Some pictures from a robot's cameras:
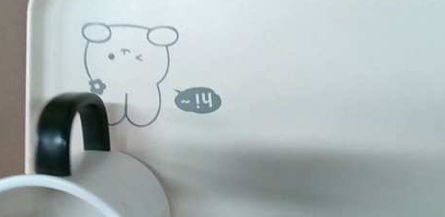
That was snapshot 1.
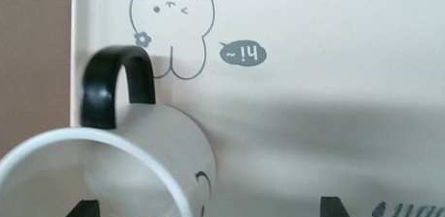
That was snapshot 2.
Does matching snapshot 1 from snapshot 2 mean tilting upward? yes
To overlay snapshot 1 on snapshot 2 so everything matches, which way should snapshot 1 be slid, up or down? up
